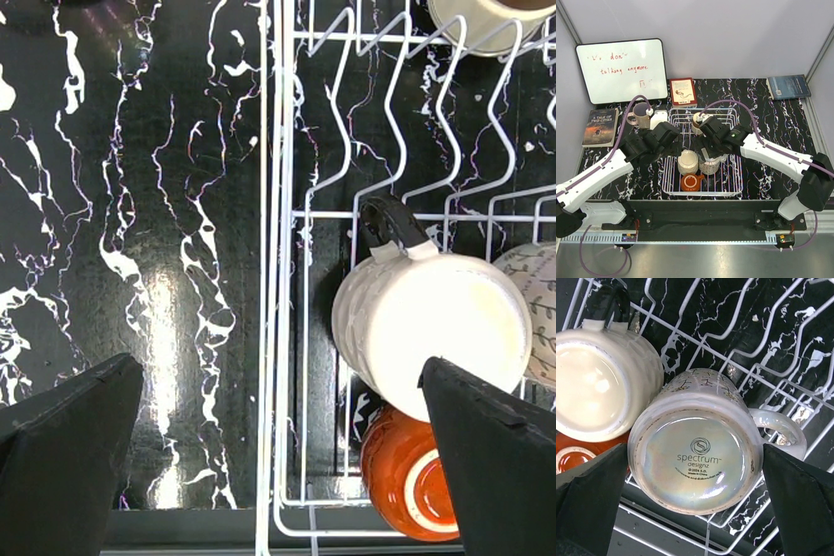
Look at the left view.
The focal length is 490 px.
the cream mug seen at (432, 329) side-to-side offset from the gripper axis (inches; use signs: + is right): 2.7
the cream mug seen at (432, 329) forward separation from the gripper tips along the gripper's axis (inches): 2.2
